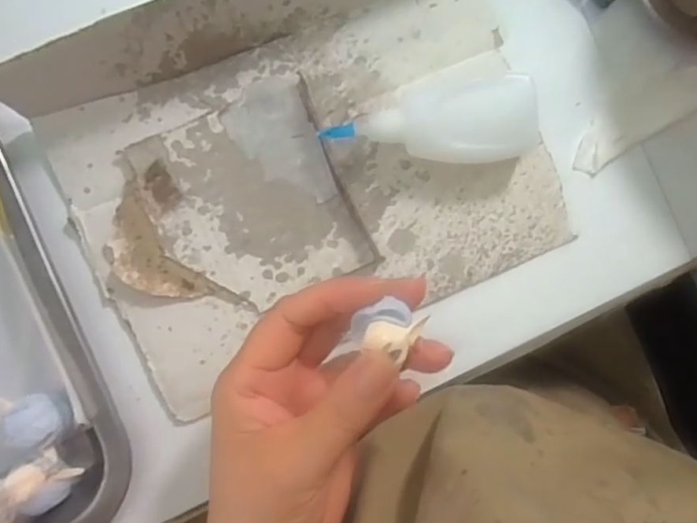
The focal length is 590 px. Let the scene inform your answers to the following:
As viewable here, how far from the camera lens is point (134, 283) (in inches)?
11.66

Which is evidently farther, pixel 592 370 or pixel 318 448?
pixel 592 370

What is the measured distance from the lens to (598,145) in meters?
0.30

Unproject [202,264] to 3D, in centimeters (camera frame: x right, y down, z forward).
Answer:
(-7.1, 0.1, 30.0)

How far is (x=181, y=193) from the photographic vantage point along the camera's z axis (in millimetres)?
300

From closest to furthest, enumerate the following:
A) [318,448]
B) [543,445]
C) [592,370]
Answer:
[318,448] → [543,445] → [592,370]

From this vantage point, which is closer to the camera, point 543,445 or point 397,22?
point 543,445

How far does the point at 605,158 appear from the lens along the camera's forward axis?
30.3cm

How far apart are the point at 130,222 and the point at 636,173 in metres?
0.27

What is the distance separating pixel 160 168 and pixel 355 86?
0.11 m

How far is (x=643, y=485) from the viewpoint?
24.0cm

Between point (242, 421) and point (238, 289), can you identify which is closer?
point (242, 421)

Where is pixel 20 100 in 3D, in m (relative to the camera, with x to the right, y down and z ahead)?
(-0.148, -0.074, 0.280)

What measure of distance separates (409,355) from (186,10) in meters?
0.18

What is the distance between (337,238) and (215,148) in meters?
0.07

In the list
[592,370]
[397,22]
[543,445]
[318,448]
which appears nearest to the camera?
[318,448]

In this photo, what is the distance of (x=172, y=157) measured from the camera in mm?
299

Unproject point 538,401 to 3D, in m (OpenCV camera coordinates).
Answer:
(0.099, 0.072, 0.296)

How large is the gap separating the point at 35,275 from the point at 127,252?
1.57 inches

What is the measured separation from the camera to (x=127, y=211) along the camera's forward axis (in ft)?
0.98

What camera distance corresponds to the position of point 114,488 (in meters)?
0.29

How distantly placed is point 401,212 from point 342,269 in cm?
4.3

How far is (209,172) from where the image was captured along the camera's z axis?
0.983 ft
